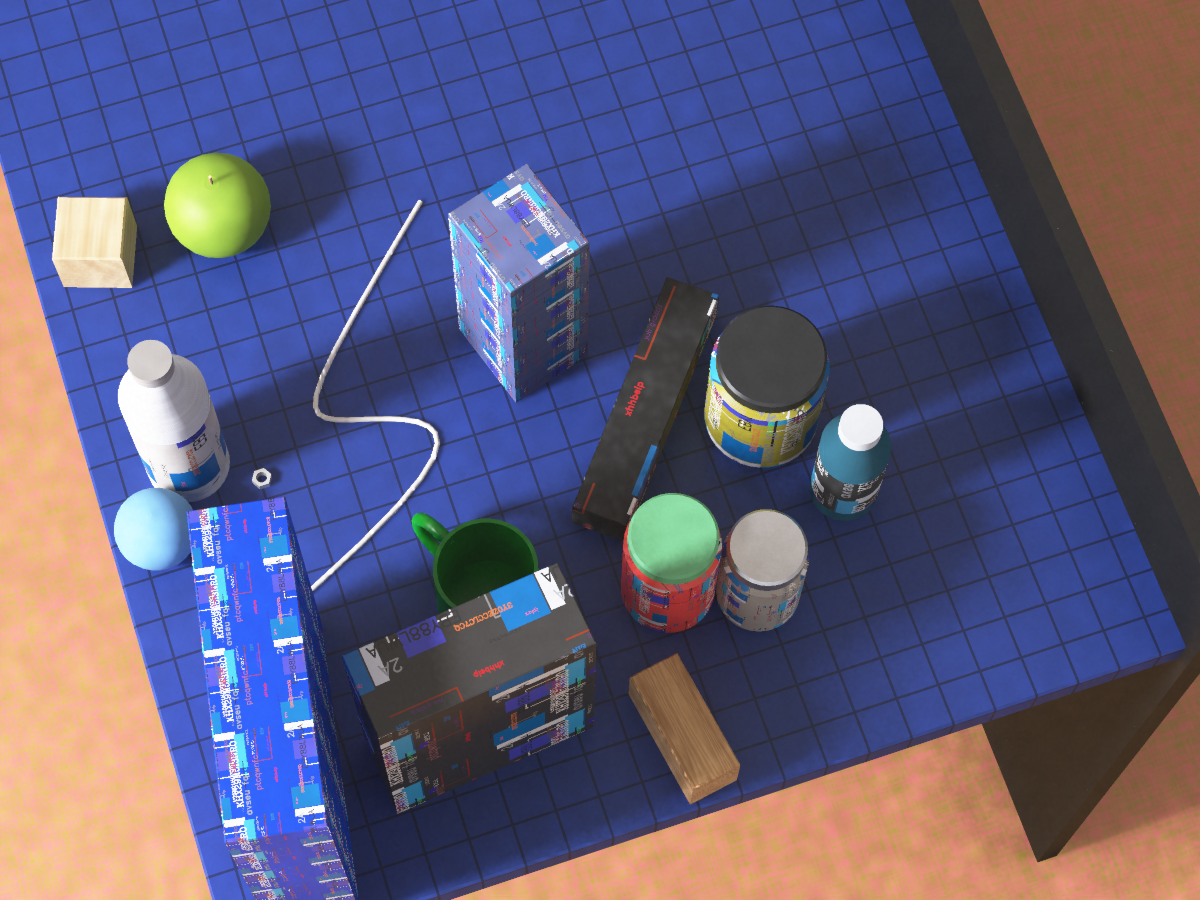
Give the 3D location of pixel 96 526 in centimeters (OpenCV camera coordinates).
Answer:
(-50.5, 7.7, 265.3)

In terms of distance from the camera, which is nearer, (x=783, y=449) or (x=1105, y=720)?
(x=783, y=449)

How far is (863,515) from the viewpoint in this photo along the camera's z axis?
1948 mm

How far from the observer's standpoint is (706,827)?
2549mm

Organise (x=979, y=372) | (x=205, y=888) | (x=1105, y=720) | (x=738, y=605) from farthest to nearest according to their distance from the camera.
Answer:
(x=205, y=888)
(x=1105, y=720)
(x=979, y=372)
(x=738, y=605)

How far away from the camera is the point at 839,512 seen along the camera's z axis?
1.931 m

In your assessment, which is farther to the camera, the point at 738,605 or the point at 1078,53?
the point at 1078,53

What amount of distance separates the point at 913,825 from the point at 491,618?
37.85 inches

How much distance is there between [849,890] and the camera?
8.294 feet

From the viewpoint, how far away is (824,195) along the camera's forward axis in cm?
204.3

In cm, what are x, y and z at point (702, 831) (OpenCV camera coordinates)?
(9.9, 36.8, 254.7)

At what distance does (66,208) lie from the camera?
77.73 inches

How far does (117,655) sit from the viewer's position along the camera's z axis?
2605 millimetres

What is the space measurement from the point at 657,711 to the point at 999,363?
389 mm

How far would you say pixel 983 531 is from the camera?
1.945 metres

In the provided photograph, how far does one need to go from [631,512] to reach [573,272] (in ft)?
0.617

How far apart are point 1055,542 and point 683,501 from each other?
30.4cm
